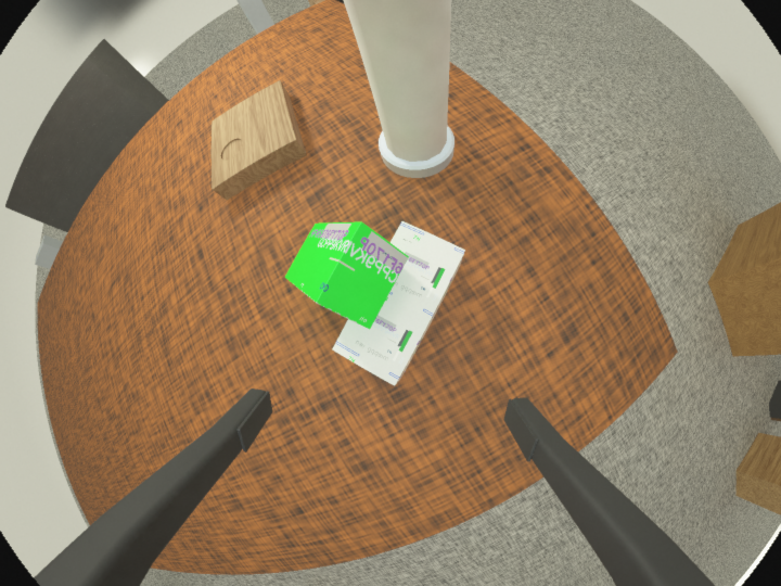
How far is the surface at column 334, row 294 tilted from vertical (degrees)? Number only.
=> 43
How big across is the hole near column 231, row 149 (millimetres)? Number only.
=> 38
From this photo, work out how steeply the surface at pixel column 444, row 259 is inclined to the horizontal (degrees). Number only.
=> 0
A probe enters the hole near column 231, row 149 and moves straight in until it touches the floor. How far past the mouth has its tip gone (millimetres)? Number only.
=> 3
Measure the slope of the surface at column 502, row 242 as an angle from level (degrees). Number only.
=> 0
